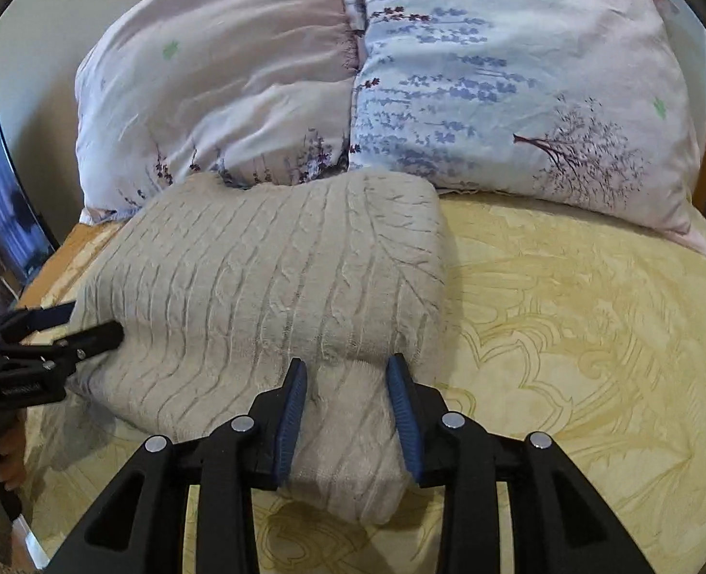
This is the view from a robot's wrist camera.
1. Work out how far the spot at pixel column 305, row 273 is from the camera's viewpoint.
about 13.9 centimeters
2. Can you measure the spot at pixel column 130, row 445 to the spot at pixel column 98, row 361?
about 5.7 centimeters
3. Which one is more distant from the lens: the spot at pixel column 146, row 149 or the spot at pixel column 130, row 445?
the spot at pixel column 146, row 149
